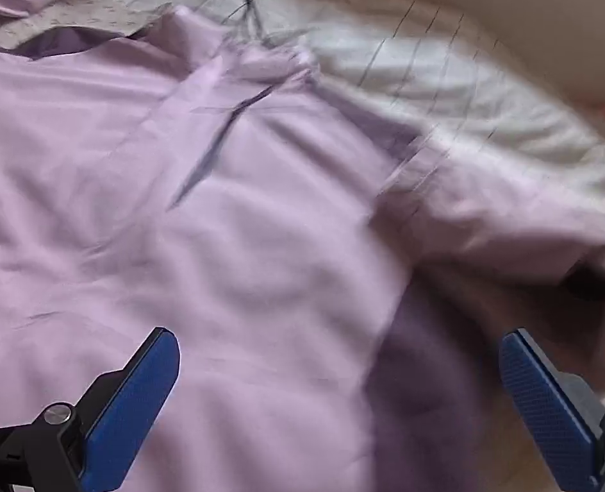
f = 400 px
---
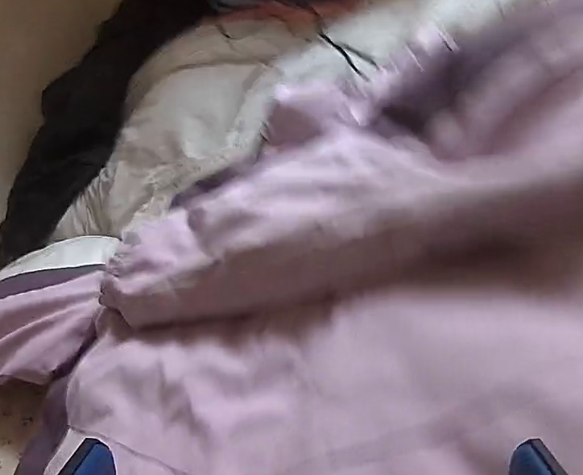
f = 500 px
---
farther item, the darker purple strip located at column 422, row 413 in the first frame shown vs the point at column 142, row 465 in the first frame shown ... The darker purple strip located at column 422, row 413 in the first frame shown
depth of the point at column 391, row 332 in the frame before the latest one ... 0.228 metres
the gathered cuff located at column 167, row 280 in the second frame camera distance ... 0.311 metres
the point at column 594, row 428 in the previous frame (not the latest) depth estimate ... 0.059 metres
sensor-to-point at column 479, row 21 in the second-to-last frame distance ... 0.762 metres
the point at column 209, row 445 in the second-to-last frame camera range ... 0.153 metres
